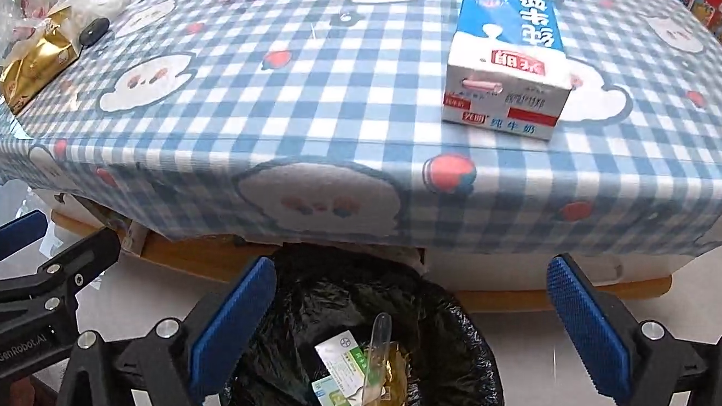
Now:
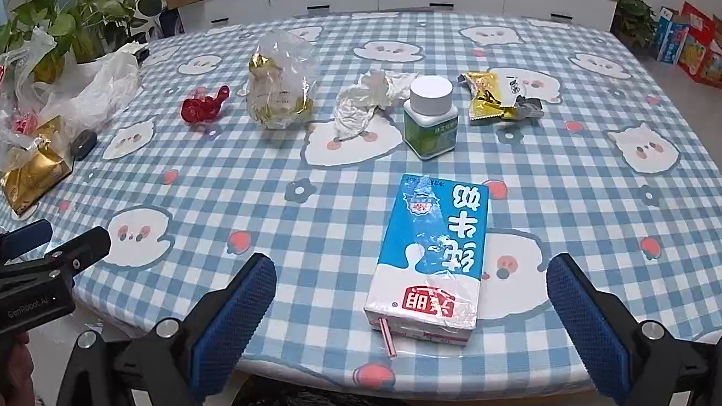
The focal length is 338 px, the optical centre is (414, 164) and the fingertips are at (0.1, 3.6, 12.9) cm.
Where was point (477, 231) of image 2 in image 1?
[549, 23]
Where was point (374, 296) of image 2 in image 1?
[457, 55]
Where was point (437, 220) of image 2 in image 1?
[508, 11]
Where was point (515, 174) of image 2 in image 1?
[562, 22]
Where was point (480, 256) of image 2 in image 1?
[559, 38]
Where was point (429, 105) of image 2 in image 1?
out of view
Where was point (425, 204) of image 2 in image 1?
[494, 2]
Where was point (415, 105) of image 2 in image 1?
out of view
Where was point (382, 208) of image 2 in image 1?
[437, 29]
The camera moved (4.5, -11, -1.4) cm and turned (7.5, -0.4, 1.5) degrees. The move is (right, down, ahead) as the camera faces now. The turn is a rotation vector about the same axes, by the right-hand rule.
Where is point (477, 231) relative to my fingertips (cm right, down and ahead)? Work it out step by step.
In image 1: (549, 23)
Lens distortion: too large to triangulate
Depth by eye ≈ 21.3 cm
Right of the camera = (x − centre x) × depth / focal length = (477 − 414) × 21.3 / 338 = 4.0 cm
Down from the camera = (y − centre y) × depth / focal length = (231 − 164) × 21.3 / 338 = 4.2 cm
From the fingertips = (right, down, depth) − fingertips = (4.0, 4.2, 21.3) − (0.1, 3.6, 12.9) = (3.9, 0.6, 8.4) cm
Would the fingertips close on that exact spot? no
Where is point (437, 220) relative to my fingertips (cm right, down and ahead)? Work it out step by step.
In image 1: (508, 11)
Lens distortion: too large to triangulate
Depth by eye ≈ 22.0 cm
Right of the camera = (x − centre x) × depth / focal length = (437 − 414) × 22.0 / 338 = 1.5 cm
Down from the camera = (y − centre y) × depth / focal length = (220 − 164) × 22.0 / 338 = 3.6 cm
From the fingertips = (right, down, depth) − fingertips = (1.5, 3.6, 22.0) − (0.1, 3.6, 12.9) = (1.4, 0.0, 9.1) cm
Would the fingertips close on that exact spot? no
